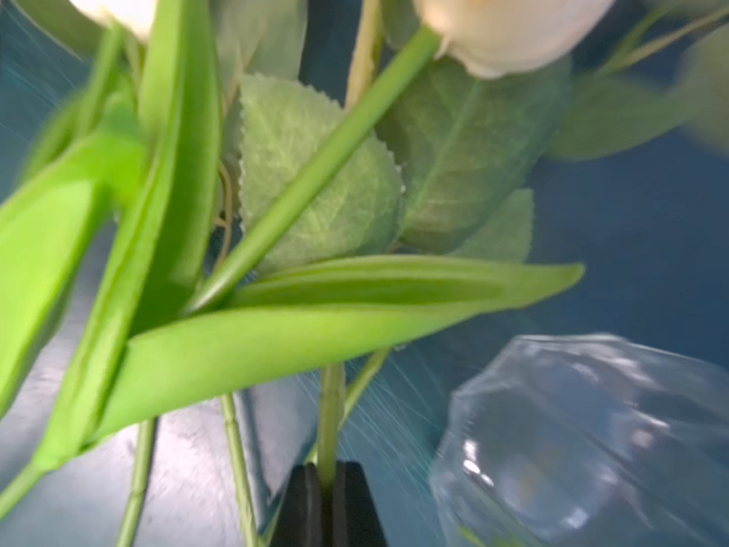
### Find the distance between the surface at (726, 223) and the camera.
19.3 cm

### What's the camera depth reading for the surface at (242, 502)?
14.7 cm

### Let me know the depth of the surface at (3, 511).
12.3 cm

### Distance, the surface at (629, 135) to the surface at (242, 502)?
21.4 cm

### The surface at (94, 488) and the surface at (712, 186): distance?
28.7 cm

### Estimate how far from the lens the surface at (629, 135) is.
17.6 cm

### What is the depth value of the surface at (725, 276)?
19.6 cm

### need distance the surface at (726, 223) to the surface at (3, 511)
32.1 cm

